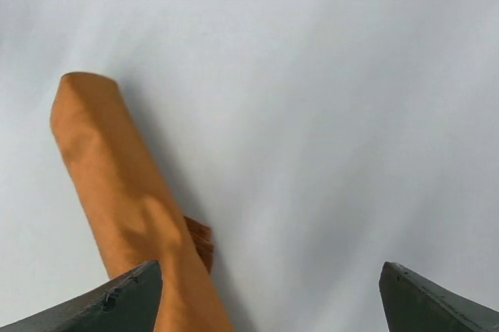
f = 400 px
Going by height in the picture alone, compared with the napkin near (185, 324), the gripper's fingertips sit higher.
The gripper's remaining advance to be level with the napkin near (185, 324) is 0.6 inches.
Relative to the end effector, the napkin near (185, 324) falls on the left.
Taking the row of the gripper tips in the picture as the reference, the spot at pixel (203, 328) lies below it.
